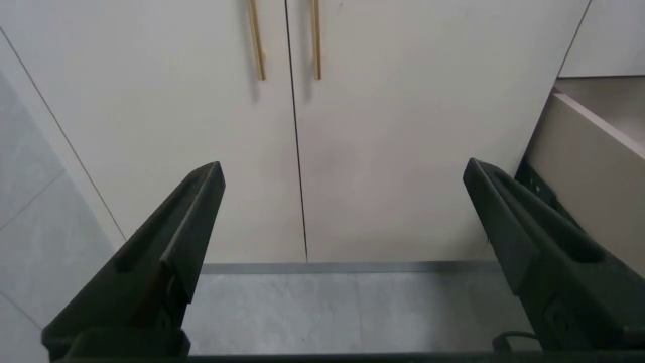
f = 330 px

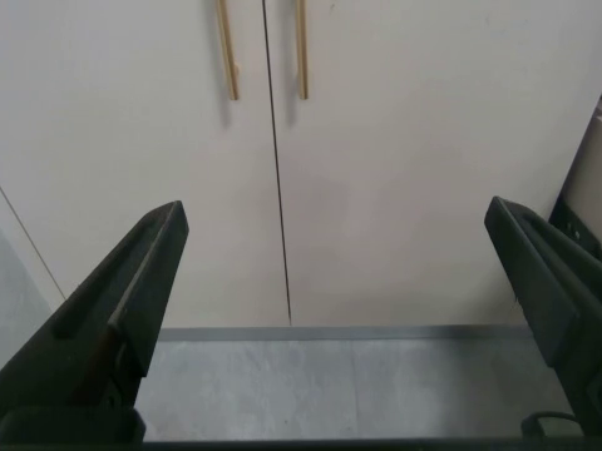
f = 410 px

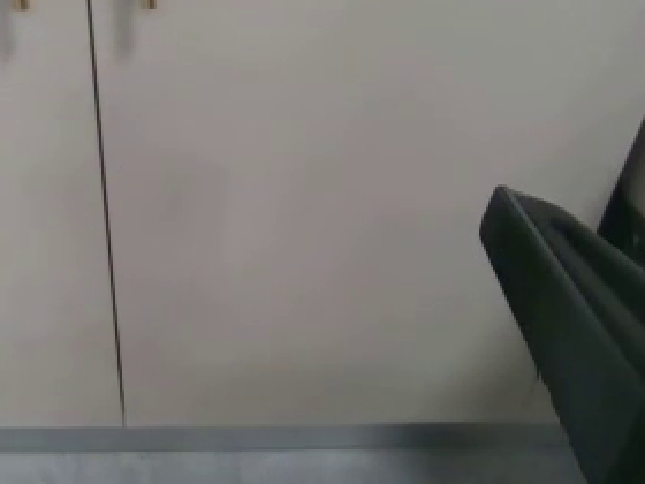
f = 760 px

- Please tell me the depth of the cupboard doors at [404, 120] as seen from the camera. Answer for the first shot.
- 51.8 centimeters
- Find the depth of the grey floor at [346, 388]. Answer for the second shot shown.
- 75.5 centimeters
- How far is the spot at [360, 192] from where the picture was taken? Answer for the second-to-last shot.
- 55.8 centimeters
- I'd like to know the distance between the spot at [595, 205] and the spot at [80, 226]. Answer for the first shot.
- 83.9 centimeters
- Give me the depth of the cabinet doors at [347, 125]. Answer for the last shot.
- 54.9 centimeters
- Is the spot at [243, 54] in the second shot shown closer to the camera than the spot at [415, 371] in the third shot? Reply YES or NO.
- YES
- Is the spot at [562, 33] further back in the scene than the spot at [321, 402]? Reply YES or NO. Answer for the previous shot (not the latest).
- NO
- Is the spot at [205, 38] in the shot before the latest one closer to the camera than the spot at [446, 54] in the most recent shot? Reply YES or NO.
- YES
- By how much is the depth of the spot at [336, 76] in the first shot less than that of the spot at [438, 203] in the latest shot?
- 13.8 centimeters
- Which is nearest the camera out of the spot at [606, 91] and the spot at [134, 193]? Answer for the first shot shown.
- the spot at [606, 91]
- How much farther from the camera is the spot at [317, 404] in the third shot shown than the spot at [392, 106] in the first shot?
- 23.7 centimeters
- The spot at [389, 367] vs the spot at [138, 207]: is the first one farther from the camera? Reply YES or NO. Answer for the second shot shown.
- YES
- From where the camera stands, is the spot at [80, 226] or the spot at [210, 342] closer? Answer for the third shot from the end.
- the spot at [80, 226]
